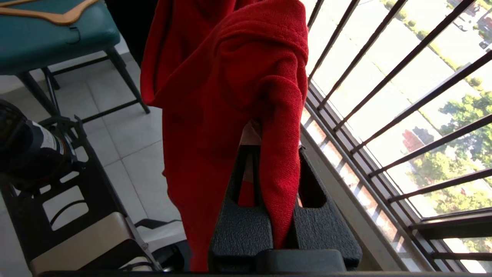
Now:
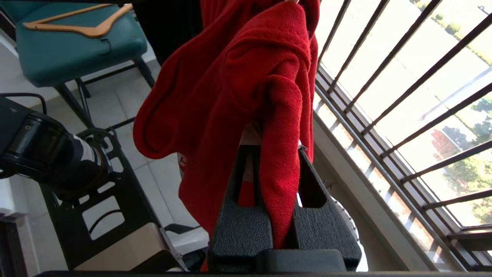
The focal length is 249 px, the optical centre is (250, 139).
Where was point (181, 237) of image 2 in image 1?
[154, 232]
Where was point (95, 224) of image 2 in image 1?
[56, 215]
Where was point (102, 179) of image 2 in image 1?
[64, 168]
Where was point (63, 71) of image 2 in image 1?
[25, 58]
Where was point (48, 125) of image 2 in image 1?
[3, 108]
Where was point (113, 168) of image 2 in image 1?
[77, 158]
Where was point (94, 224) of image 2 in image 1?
[56, 215]
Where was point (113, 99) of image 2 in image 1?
[84, 92]
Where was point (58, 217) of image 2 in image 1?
[14, 208]
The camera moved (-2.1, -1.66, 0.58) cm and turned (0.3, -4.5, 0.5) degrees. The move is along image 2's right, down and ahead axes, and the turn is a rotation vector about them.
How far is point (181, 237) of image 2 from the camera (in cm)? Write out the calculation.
Match in image 1: (154, 232)
Lens distortion: small
Corrected for the turn = (154, 232) rotated by (-0.3, 4.5, -0.5) degrees = (176, 232)
Disparity in x = 176 - 181 = -5 px, too small to triangulate
Estimated depth ≈ 99.9 cm
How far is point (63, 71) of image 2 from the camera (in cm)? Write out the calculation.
Match in image 1: (25, 58)
Lens distortion: too large to triangulate
Estimated depth ≈ 87.0 cm
